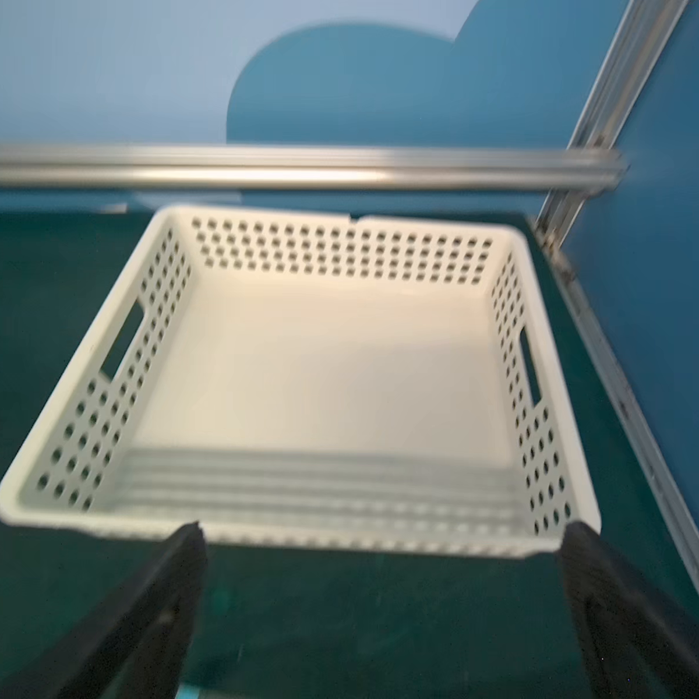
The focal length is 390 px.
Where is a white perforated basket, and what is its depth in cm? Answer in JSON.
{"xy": [323, 399], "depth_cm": 34.7}
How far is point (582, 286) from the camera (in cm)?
45.5
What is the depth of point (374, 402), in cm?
34.8
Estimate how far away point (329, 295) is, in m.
0.41
